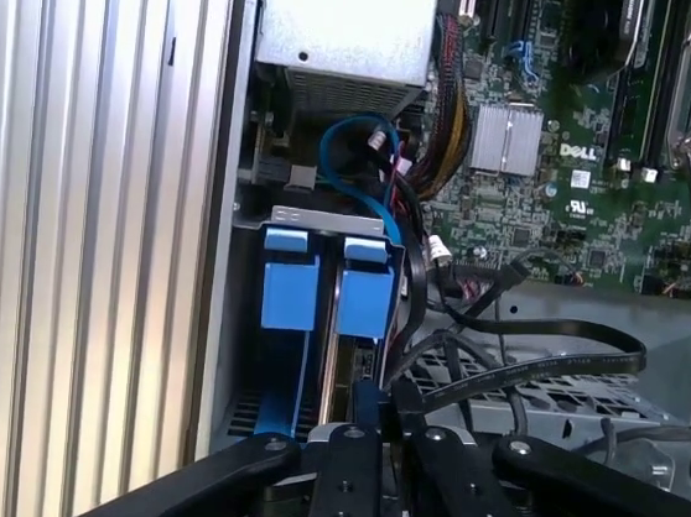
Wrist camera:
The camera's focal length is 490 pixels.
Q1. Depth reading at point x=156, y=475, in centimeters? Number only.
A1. 35.9

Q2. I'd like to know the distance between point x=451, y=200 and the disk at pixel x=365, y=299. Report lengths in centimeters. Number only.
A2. 15.8

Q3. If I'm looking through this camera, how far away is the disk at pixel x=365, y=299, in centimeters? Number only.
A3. 19.4

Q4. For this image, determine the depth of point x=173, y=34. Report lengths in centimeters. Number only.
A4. 32.3

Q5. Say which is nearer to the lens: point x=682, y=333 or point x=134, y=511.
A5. point x=134, y=511

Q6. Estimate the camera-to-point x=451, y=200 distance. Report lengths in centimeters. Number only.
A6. 32.8

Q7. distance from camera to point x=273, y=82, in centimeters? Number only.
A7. 19.7

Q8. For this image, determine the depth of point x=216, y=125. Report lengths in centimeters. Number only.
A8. 33.7

